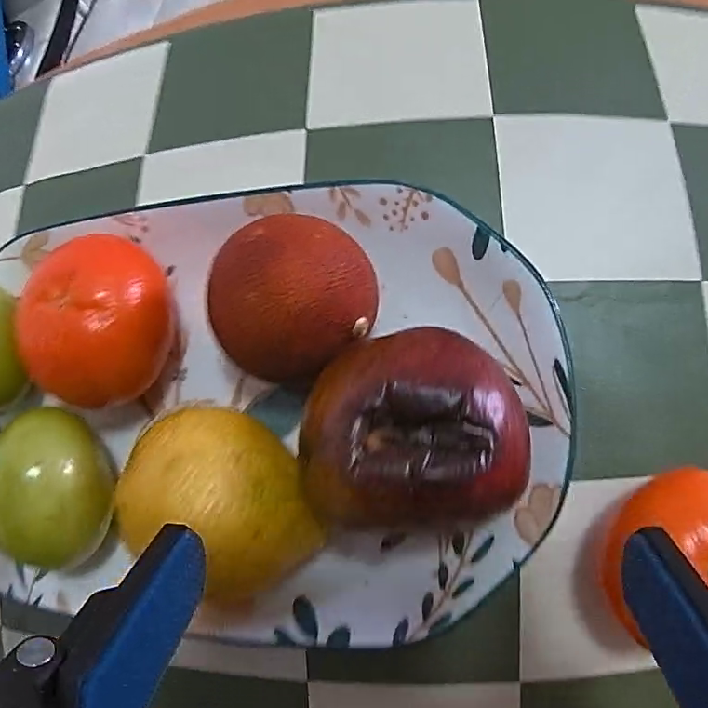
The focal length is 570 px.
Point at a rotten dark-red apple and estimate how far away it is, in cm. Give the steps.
Pixel: (416, 442)
Edge pixels: (298, 442), (528, 416)
Size in the image = √((528 - 298)² + (442 - 416)²) = 231 px
Physical size ≈ 6.0 cm
Depth = focal length × physical size / size in the image = 570 × 6.0 / 231 = 14.8 cm
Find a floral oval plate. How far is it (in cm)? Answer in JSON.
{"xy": [490, 265], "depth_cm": 18.9}
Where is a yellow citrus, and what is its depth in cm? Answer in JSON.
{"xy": [216, 498], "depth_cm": 14.8}
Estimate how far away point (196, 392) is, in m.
0.21
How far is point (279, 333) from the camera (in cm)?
16.1
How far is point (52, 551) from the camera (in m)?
0.16
